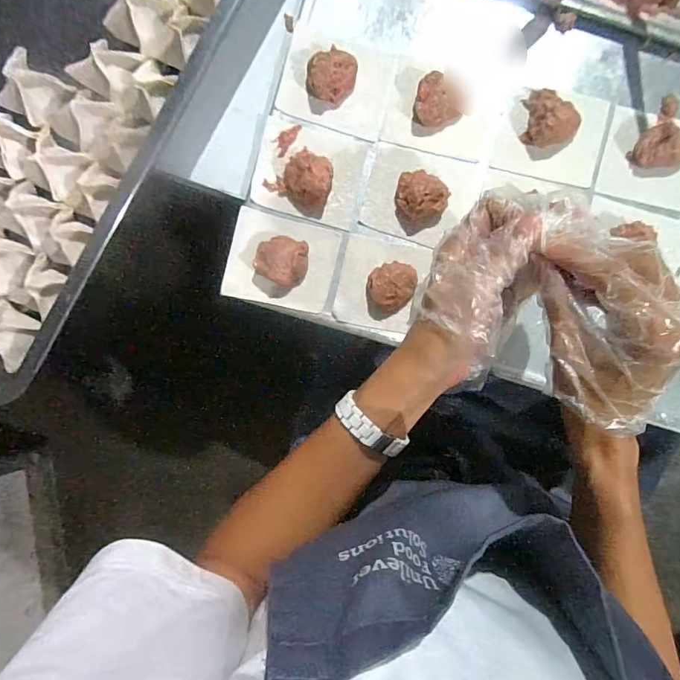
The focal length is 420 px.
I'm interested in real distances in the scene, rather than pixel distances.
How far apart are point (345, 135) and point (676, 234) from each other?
28.7 cm

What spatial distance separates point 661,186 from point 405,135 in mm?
217

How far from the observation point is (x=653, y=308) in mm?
189

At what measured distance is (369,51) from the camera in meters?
0.368

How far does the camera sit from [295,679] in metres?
0.155

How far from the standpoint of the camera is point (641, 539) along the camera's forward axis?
0.792 feet

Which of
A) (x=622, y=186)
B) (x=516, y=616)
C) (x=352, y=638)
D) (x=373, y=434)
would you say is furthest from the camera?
(x=622, y=186)

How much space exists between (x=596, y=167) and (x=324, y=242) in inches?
9.24

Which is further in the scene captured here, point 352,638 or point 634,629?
point 634,629

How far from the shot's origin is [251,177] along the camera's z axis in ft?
1.214

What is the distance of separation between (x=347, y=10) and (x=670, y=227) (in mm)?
322

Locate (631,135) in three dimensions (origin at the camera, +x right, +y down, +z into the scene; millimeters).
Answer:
(244, -168, 332)

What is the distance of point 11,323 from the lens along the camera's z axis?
37.2cm

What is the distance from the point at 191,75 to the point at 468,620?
0.406 m

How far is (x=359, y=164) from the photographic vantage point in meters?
0.362

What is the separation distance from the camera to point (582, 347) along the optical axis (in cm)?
21.4

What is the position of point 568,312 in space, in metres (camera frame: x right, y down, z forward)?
(0.129, -0.015, 0.222)

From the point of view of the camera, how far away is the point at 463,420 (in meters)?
0.355

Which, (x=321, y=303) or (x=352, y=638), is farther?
(x=321, y=303)

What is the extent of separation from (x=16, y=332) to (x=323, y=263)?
245mm

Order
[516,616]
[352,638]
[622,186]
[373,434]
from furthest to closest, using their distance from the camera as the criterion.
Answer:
[622,186] → [373,434] → [516,616] → [352,638]

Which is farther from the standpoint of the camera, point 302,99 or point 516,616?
point 302,99

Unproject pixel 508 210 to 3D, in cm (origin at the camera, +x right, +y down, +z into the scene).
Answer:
(10.5, -7.8, 25.1)
